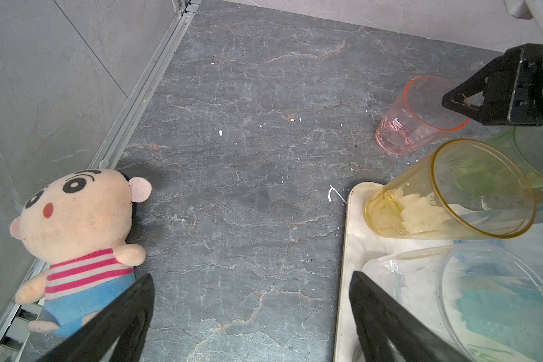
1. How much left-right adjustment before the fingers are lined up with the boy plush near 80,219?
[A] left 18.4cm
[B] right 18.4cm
A
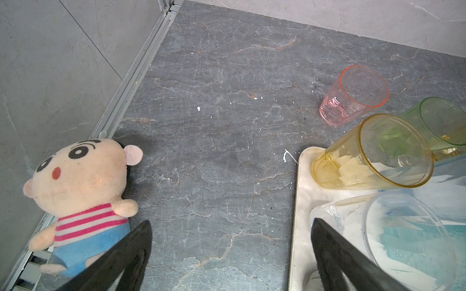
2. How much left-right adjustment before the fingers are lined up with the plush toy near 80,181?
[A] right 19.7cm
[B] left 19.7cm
B
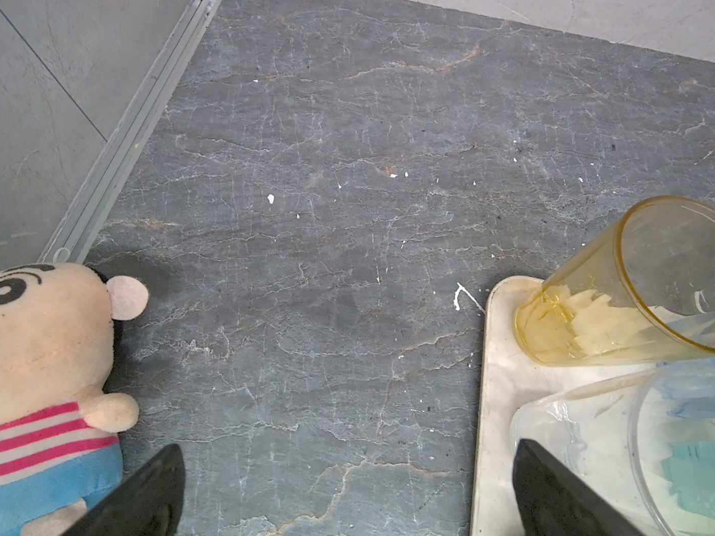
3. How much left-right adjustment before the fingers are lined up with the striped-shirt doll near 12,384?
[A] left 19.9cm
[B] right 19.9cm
A
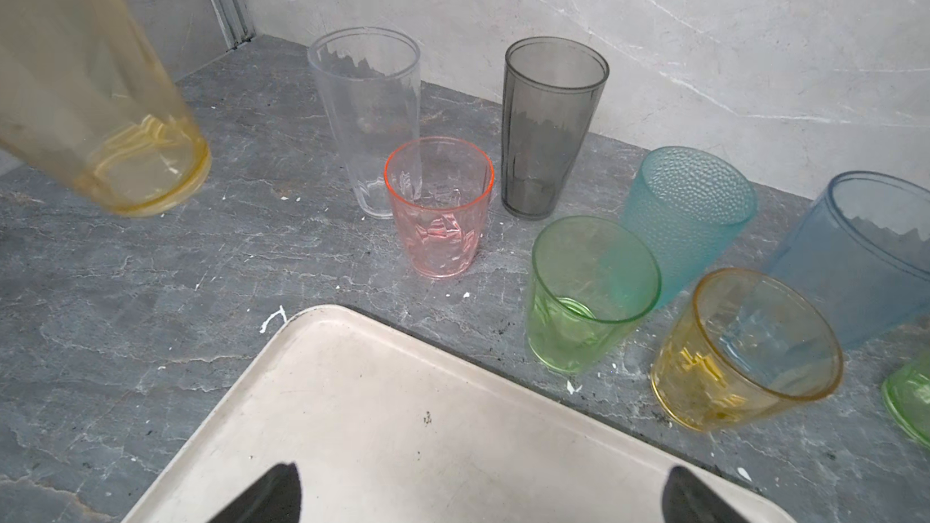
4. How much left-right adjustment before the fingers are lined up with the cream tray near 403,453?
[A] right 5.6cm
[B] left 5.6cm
B
